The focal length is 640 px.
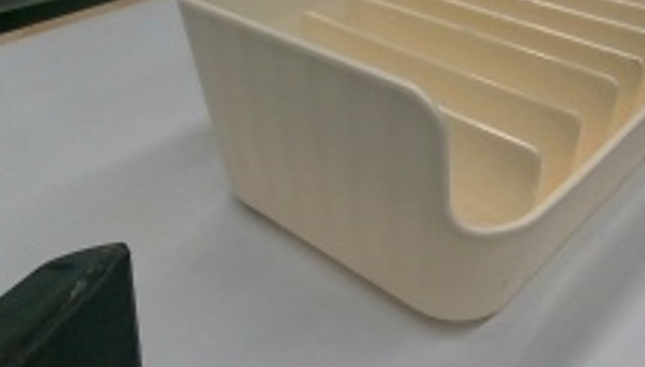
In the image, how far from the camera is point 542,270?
234mm

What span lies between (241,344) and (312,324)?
2.5cm

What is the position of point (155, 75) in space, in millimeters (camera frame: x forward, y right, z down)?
(373, -94, -61)

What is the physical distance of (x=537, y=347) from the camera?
20.5cm

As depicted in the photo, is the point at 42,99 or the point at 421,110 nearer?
the point at 421,110

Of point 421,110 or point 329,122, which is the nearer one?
point 421,110

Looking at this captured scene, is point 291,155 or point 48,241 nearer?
point 291,155

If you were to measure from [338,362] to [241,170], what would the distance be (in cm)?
8.6

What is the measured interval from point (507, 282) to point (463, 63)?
9.9 cm

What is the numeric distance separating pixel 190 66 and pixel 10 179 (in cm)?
12.7

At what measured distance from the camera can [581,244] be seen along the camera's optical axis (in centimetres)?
24.5

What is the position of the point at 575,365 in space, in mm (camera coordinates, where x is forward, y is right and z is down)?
(198, 81, 58)

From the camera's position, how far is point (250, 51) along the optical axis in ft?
0.661

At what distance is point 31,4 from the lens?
5.197 feet

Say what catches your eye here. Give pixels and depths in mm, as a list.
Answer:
- tray [341,143]: 194 mm

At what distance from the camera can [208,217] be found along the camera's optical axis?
267 millimetres

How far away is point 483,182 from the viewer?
0.207 m

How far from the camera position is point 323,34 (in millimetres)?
267
